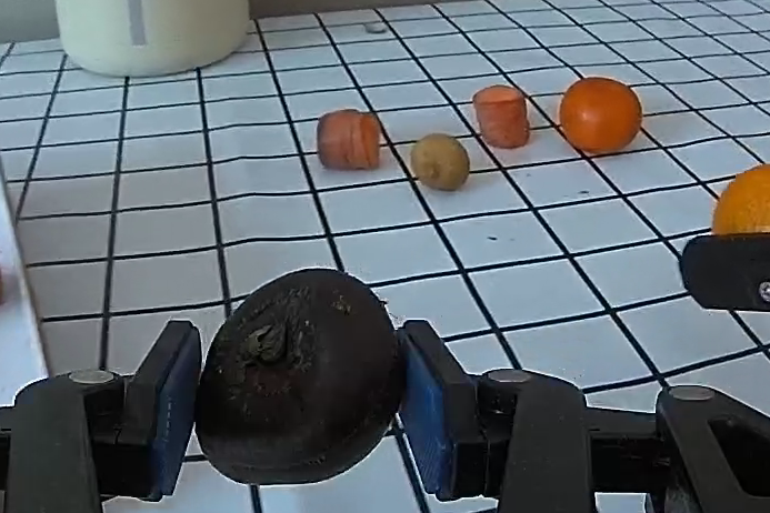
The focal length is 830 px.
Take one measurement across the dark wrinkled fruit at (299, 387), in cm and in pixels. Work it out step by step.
Actual size: about 3.6 cm
Edge pixels: (299, 272), (299, 482)
Apparent size = 482 - 272 = 210 px
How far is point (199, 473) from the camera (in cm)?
23.8
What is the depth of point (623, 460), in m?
0.090
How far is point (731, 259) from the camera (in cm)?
17.7
